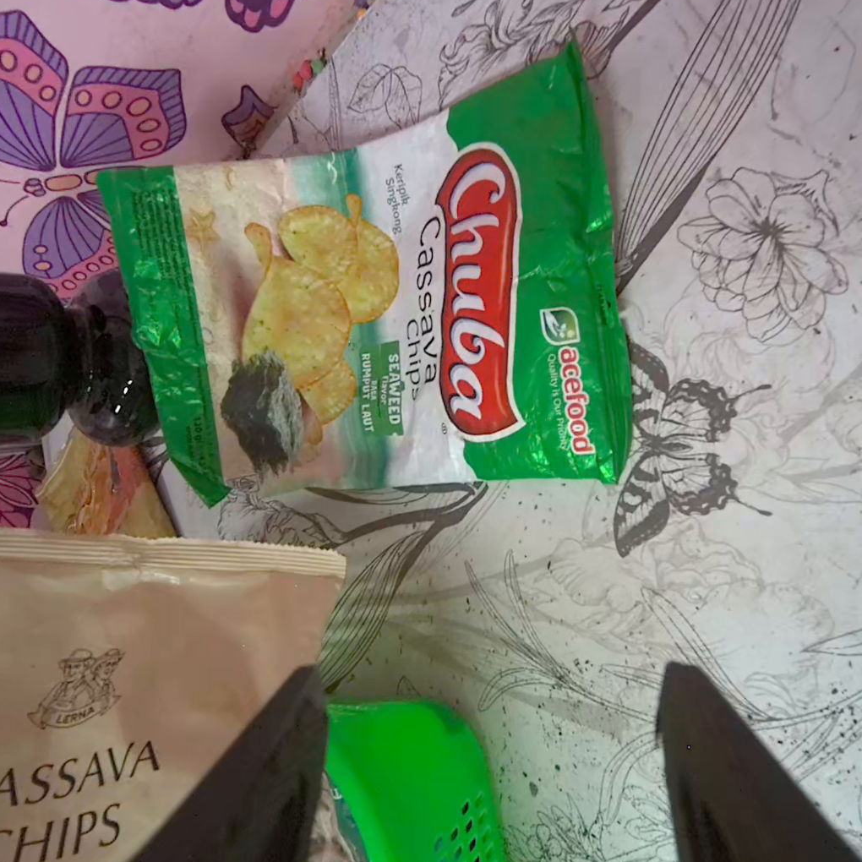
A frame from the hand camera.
> Please report the distance between the fingertips and the red logo near (479, 199).
From the fingertips, the distance to the red logo near (479, 199) comes to 23.4 centimetres.
> I'm teleoperating. How do I nudge the gripper in its own frame to get to the green basket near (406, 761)?
The arm brings its fingertips to the green basket by translating the gripper 4.1 centimetres left, 16.6 centimetres down and 9.1 centimetres forward.
